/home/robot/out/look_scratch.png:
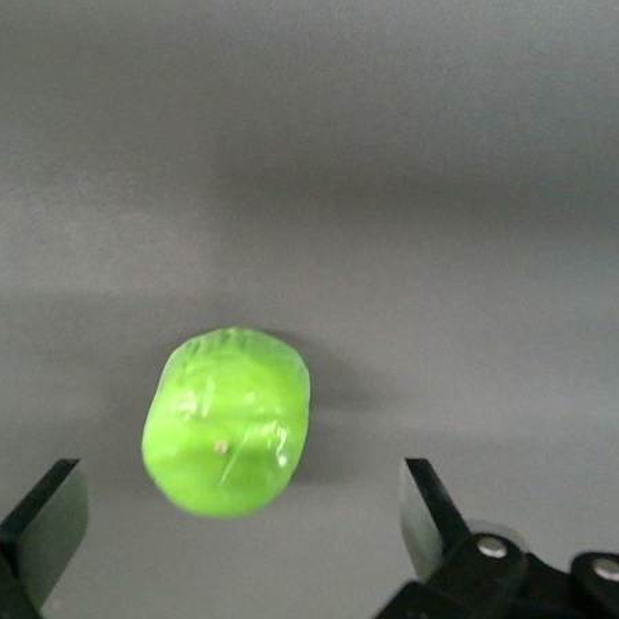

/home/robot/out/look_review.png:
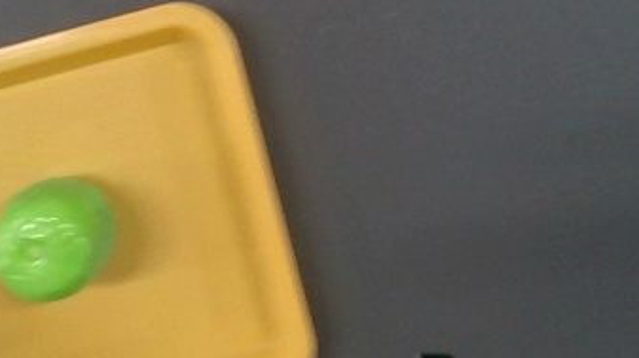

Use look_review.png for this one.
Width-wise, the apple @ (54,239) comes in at 3 inches.
